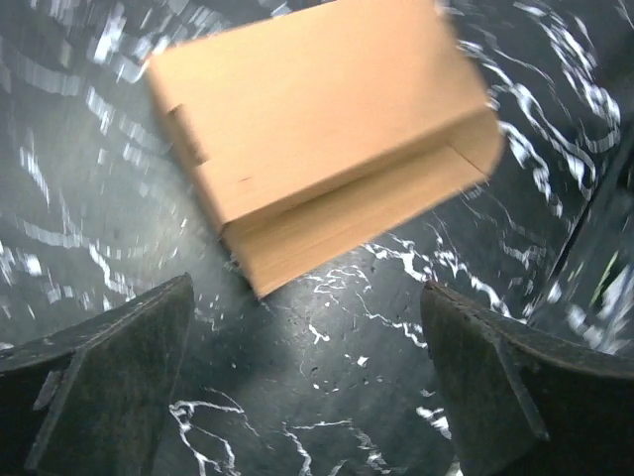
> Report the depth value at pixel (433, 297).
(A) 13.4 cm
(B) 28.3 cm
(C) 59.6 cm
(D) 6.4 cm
A
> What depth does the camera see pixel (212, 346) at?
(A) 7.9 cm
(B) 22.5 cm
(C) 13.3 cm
B
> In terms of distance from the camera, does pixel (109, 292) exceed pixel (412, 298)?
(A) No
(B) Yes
A
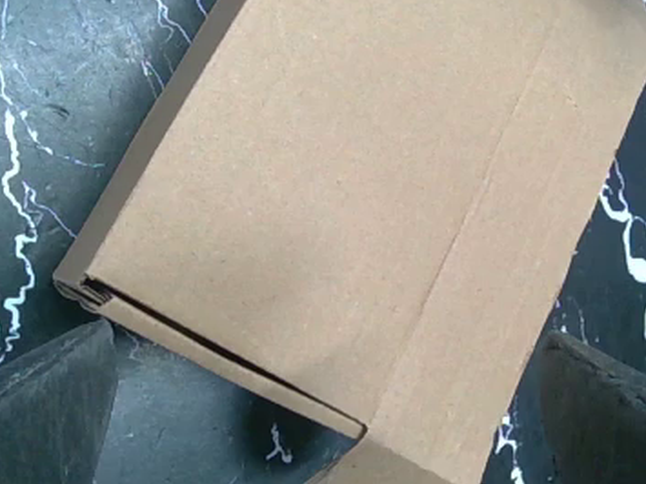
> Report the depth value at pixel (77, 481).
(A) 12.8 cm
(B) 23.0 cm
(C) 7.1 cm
A
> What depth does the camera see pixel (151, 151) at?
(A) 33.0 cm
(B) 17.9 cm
B
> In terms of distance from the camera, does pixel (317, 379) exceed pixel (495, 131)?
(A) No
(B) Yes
A
